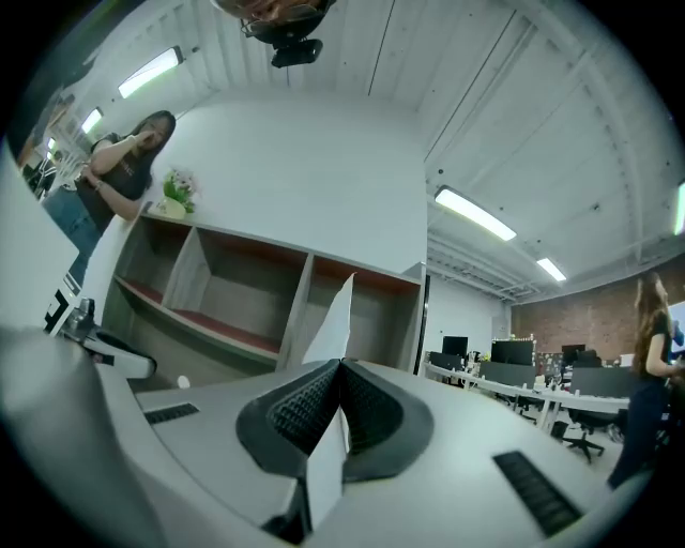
Length of the straight line joining pixel (490, 283) and pixel (208, 334)?
A: 301.3 inches
B: 194.1 inches
C: 125.0 inches
Answer:
B
What is the depth value of pixel (207, 325)?
A: 6.5 inches
B: 18.3 inches
C: 30.7 inches
D: 10.9 inches
Answer:
D
Measure how far pixel (207, 325) and pixel (320, 383) are from each other.
A: 19.7 inches
B: 29.0 inches
C: 13.3 inches
D: 42.9 inches
Answer:
C
If I'm looking through this camera, how far away is pixel (386, 302)?
A: 33.5 inches
B: 17.6 inches
Answer:
B
Give the depth of pixel (483, 287) relative to the camera.
A: 126.7 inches
B: 67.2 inches
Answer:
A
What distance is pixel (208, 334) from the camera at?
A: 19.0 inches
B: 10.0 inches
Answer:
B
